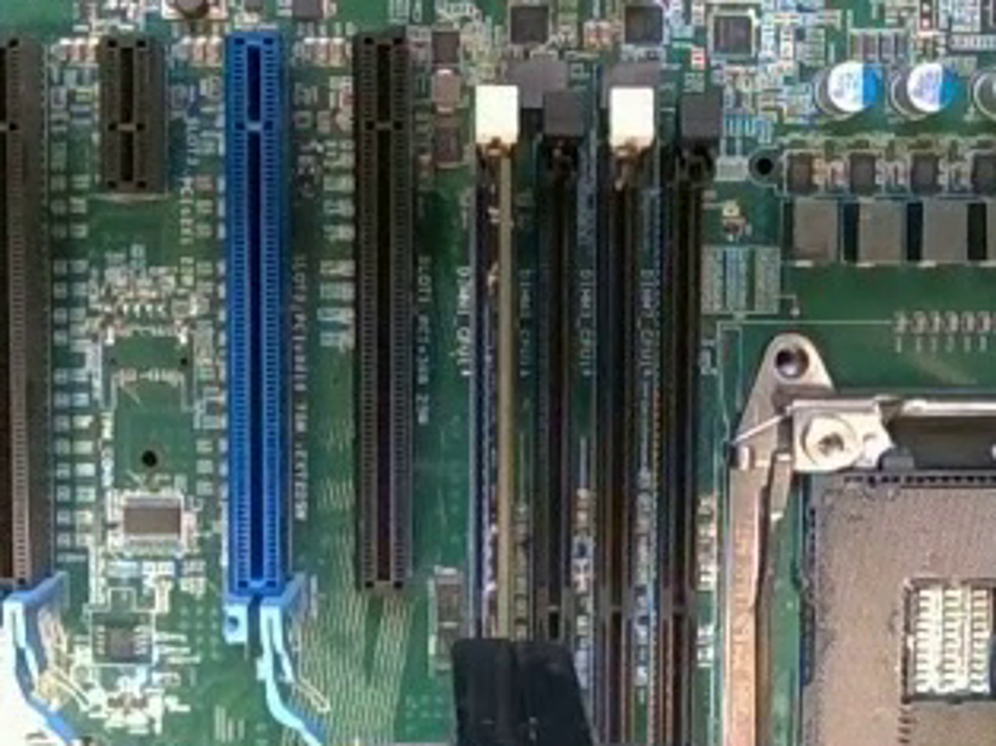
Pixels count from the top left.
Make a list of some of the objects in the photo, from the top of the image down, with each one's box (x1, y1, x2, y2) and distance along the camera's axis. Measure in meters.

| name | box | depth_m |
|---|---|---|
| black PCIe slot | [355, 29, 416, 590] | 0.204 |
| blue PCIe slot | [225, 32, 292, 603] | 0.202 |
| black RAM slot | [95, 35, 168, 197] | 0.201 |
| black PCIe slot | [530, 92, 587, 644] | 0.207 |
| black PCIe slot | [593, 149, 647, 743] | 0.203 |

